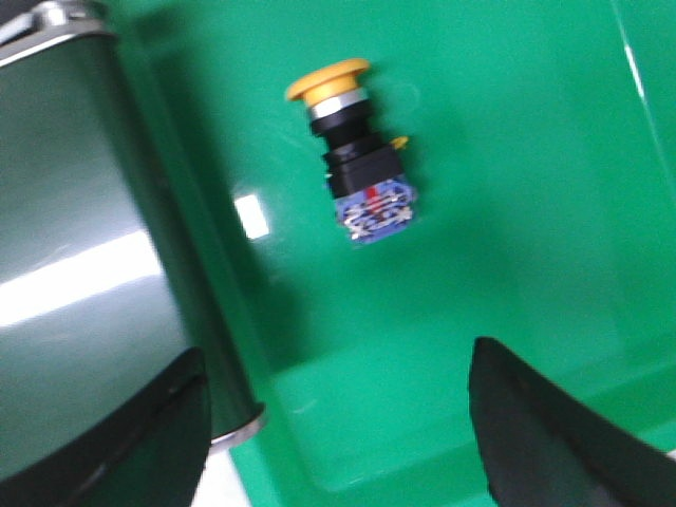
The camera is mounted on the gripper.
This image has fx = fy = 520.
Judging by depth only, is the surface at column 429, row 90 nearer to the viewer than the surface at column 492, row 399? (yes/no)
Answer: No.
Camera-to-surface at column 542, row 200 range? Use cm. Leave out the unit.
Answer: 25.8
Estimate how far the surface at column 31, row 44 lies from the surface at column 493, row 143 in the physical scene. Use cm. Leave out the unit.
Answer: 19.9
